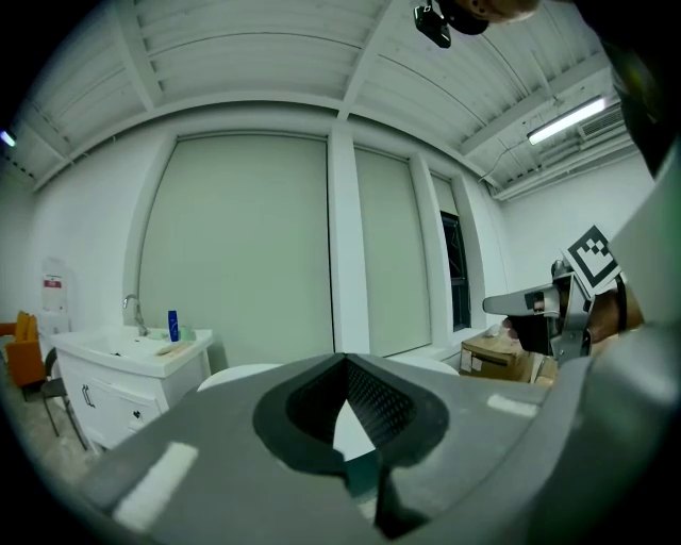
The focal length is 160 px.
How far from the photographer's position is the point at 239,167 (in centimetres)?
107.5

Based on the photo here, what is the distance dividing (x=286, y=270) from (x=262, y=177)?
810mm

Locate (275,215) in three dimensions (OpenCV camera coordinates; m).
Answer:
(-0.502, -0.420, 1.125)

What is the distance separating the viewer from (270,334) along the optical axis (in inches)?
39.43

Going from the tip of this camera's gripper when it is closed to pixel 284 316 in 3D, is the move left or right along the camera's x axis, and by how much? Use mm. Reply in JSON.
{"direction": "left", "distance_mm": 401}

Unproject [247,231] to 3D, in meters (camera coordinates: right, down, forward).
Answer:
(-0.680, -0.287, 1.046)

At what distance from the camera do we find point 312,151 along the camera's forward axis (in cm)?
129.8

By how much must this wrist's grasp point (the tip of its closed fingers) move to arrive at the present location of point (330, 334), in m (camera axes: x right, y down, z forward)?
(-0.091, 0.417, 1.026)

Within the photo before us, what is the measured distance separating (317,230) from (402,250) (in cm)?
78.1

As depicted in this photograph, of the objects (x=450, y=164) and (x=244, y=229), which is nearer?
(x=244, y=229)

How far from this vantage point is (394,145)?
1444 millimetres

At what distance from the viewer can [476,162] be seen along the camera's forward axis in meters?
1.650

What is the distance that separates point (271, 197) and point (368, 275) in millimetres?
981

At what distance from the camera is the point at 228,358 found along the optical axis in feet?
2.883

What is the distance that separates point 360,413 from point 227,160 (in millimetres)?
1735

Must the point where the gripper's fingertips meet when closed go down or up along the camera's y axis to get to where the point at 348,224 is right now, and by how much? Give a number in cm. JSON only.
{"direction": "up", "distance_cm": 40.1}

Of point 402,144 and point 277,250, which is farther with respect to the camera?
point 402,144

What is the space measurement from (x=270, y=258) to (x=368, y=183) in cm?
109.6

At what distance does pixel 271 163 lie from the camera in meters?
1.165

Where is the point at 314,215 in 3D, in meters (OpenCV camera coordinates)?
(-0.216, -0.441, 1.224)

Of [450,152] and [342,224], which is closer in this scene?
[342,224]

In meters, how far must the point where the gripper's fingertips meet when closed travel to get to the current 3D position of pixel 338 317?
0.998

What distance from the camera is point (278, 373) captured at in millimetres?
77

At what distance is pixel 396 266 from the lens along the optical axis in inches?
53.64

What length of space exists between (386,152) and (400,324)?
1.803m
